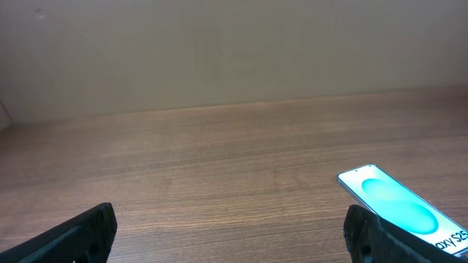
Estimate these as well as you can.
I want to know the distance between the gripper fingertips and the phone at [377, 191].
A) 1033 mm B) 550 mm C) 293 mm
C
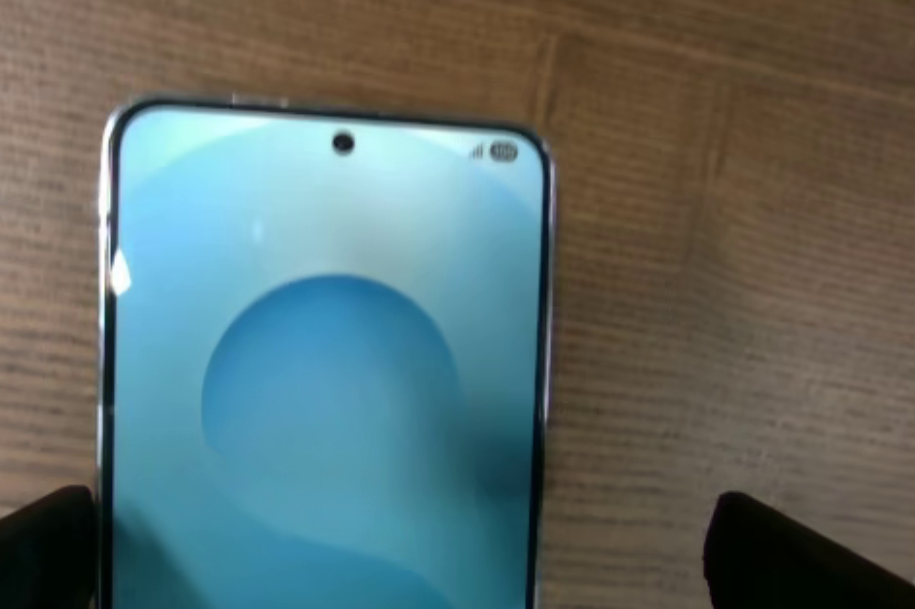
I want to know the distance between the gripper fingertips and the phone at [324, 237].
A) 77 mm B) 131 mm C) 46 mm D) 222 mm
C
